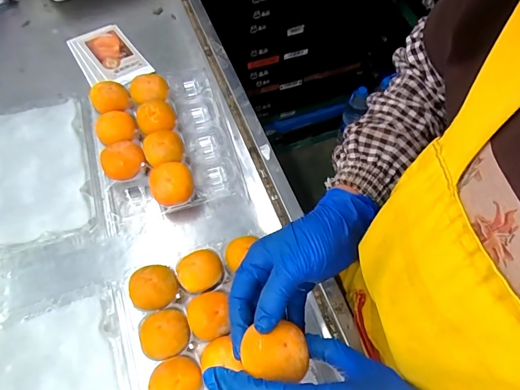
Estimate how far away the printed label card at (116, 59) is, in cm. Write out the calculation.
Edge pixels: (67, 42), (155, 69)
True size ≈ 14.2 cm
Size in pixels = √((155 - 67)² + (69 - 42)²) = 92 px
Focal length ≈ 370 px
Distance = focal length × true size / size in pixels = 370 × 14.2 / 92 = 57.1 cm
